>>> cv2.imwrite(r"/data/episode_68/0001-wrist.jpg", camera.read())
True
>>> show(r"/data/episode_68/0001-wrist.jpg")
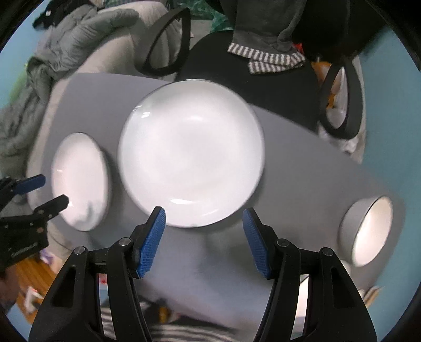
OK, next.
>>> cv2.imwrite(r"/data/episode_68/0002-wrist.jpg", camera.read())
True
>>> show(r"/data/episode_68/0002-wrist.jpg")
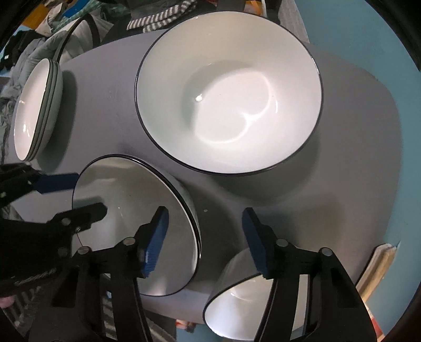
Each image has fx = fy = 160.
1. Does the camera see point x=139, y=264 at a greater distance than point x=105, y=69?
Nope.
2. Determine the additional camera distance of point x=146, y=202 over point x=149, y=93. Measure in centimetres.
Approximately 6.1 centimeters.
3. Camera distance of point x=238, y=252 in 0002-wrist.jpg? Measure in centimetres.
Approximately 13.9 centimeters.
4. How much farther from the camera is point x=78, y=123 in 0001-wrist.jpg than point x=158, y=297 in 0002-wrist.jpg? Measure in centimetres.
9.0 centimeters.
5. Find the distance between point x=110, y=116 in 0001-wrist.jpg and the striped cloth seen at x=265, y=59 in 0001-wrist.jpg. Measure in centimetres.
Approximately 44.0 centimeters.
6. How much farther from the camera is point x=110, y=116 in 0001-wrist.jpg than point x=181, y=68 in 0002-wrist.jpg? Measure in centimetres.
13.7 centimeters.
